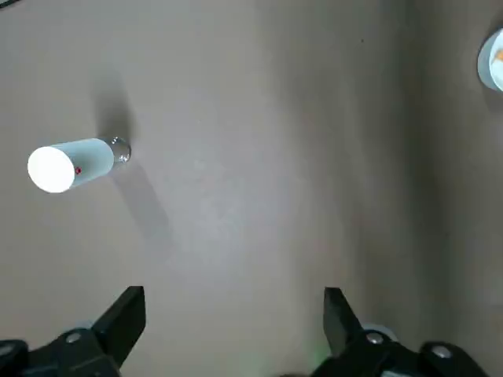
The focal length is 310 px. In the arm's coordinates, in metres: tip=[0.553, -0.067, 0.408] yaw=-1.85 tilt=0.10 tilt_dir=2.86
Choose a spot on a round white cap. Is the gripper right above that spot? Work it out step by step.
Round white cap: pixel (51, 170)
Where the gripper would land: (252, 169)
Gap right in the image ≈ -0.245 m
Gap up in the image ≈ 0.028 m
Image right, in the arm's axes = (cos(yaw), sin(yaw)) = (cos(-1.85), sin(-1.85)) = (-0.276, -0.961)
Image up, in the arm's axes = (-sin(yaw), cos(yaw)) = (0.961, -0.276)
Move = gap right · image right + gap up · image up = -0.245 · (-0.276, -0.961) + 0.028 · (0.961, -0.276) = (0.095, 0.228) m
Target = tip + move = (0.553, -0.067) + (0.095, 0.228) = (0.648, 0.161) m
Length of the move = √(0.095² + 0.228²) = 0.247 m
Lined up (within 0.02 m)? 0.247 ≥ 0.02, so no
